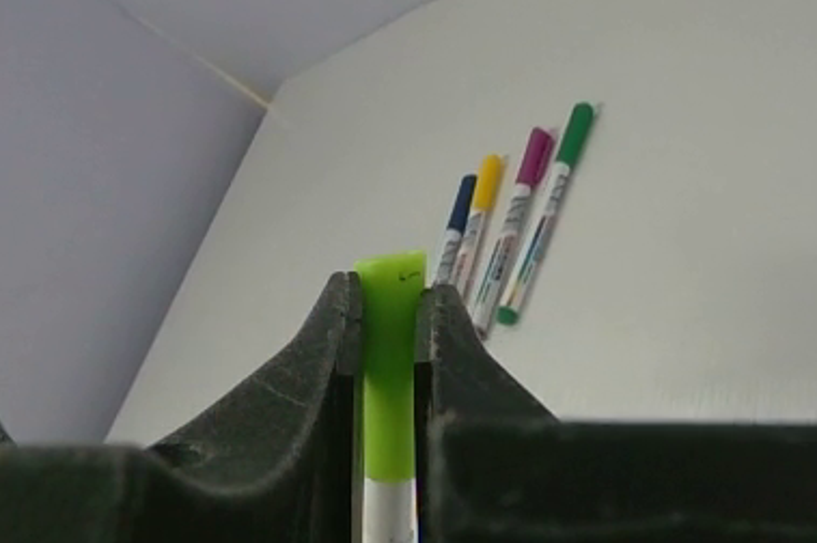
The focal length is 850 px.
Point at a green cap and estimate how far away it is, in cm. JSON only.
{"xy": [391, 279], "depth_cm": 14.7}
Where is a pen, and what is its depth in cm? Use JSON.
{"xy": [583, 117], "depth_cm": 49.6}
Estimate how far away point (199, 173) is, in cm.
95.4
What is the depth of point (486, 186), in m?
0.531
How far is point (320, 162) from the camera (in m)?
0.764
